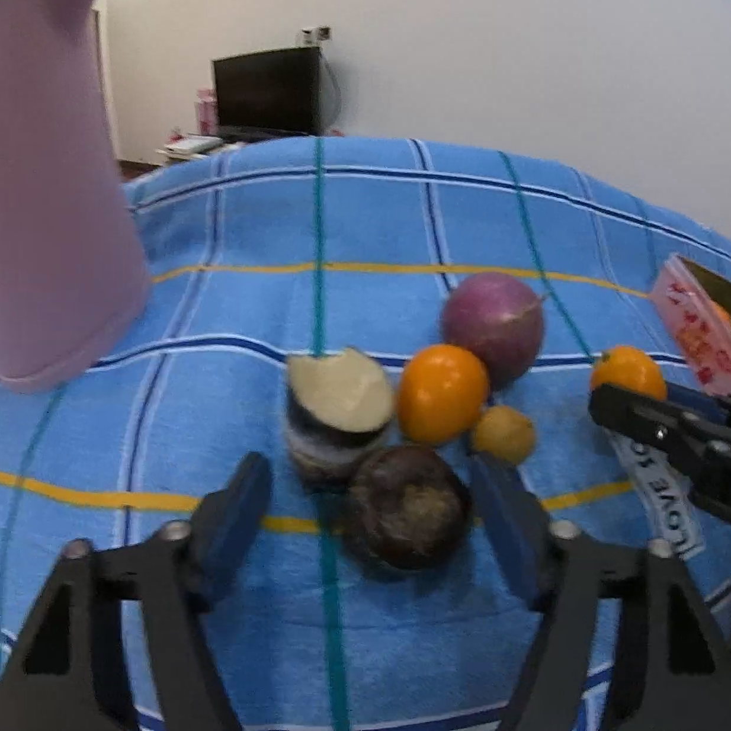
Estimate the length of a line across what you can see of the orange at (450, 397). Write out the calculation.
Physical size ≈ 3.3 cm
Edges: (399, 385), (481, 405)
Apparent size = √((481 - 399)² + (405 - 385)²) = 84 px
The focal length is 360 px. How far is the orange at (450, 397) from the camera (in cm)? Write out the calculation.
Depth = focal length × physical size / apparent size = 360 × 3.3 / 84 = 14.1 cm
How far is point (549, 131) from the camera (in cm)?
95.5
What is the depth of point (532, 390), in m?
0.168
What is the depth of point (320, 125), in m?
1.369
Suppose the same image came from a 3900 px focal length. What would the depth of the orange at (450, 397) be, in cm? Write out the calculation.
Depth = focal length × physical size / apparent size = 3900 × 3.3 / 84 = 153.2 cm
